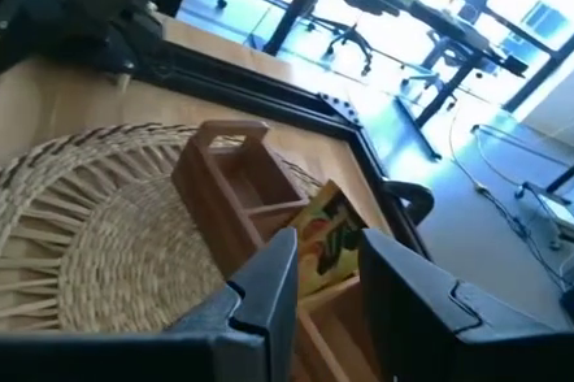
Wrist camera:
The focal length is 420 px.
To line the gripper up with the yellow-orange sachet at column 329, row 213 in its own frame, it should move 0.6 inches right and 3.6 inches down.
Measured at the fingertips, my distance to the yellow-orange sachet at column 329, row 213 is 8.7 inches.
